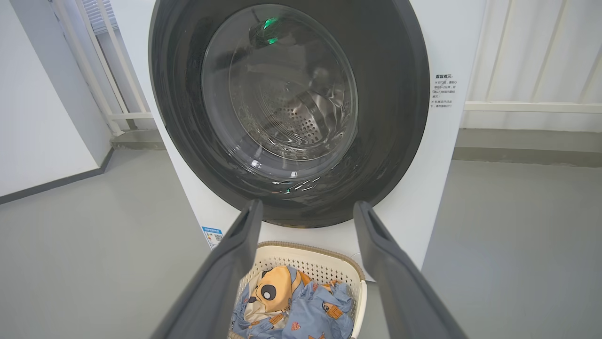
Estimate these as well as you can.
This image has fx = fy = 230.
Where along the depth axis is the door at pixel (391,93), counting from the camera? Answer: 0.312m
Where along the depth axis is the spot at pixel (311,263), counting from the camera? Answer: 0.547m
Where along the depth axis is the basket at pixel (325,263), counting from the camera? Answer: 0.531m
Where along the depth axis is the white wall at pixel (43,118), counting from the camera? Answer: 1.110m
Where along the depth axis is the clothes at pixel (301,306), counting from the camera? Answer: 0.468m
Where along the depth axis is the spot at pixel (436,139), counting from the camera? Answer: 0.361m
